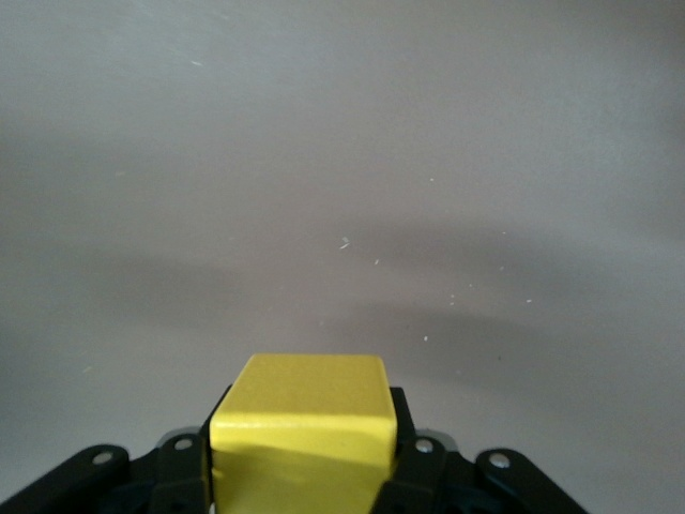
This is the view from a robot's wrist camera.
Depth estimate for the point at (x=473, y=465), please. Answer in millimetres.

about 113 millimetres

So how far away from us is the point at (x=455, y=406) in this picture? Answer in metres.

about 0.341 metres

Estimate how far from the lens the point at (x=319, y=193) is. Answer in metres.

about 0.296 metres

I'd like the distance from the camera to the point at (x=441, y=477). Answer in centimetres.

about 10.2 centimetres

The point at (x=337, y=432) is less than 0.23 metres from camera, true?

yes

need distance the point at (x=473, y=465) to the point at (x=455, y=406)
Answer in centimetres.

about 24.4 centimetres

